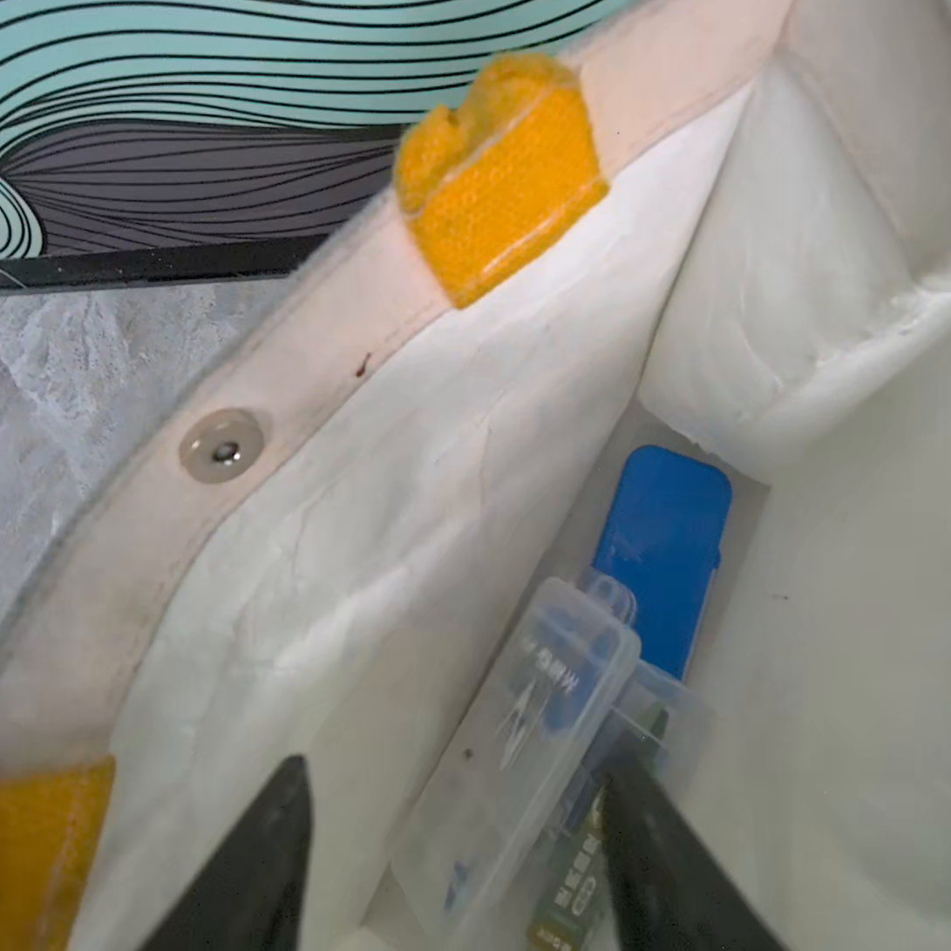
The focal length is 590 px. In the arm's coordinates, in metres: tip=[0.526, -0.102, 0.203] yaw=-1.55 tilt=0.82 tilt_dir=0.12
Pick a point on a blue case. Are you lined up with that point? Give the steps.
Blue case: at (665, 540)
Going straight down, the gripper lands at: (493, 714)
Offset right in the picture ~ 0.078 m
Offset up in the picture ~ 0.064 m
Picture right, in the arm's axes = (cos(yaw), sin(yaw)) = (cos(-1.55), sin(-1.55)) = (0.021, -1.000)
Picture up, in the arm's axes = (-sin(yaw), cos(yaw)) = (1.000, 0.021)
Move = offset right * picture right + offset up * picture up = 0.078 * (0.021, -1.000) + 0.064 * (1.000, 0.021) = (0.066, -0.077) m
Target = tip + move = (0.526, -0.102) + (0.066, -0.077) = (0.592, -0.179) m
Length of the move = sqrt(0.066**2 + (-0.077)**2) = 0.101 m
Lined up (within 0.02 m)? 0.101 >= 0.02, so no
